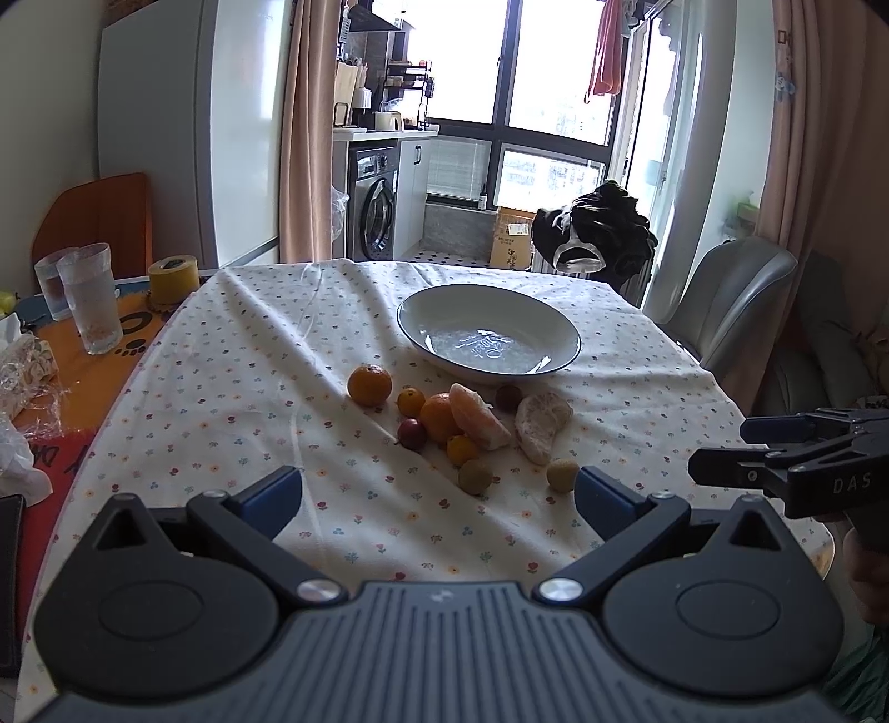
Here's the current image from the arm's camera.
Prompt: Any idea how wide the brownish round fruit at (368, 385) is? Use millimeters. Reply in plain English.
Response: About 40 millimeters, judging by the image.

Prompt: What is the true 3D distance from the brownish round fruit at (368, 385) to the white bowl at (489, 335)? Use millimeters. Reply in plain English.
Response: Just about 191 millimeters.

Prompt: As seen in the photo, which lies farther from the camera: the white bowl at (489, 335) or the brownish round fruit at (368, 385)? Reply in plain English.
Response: The white bowl is the more distant one.

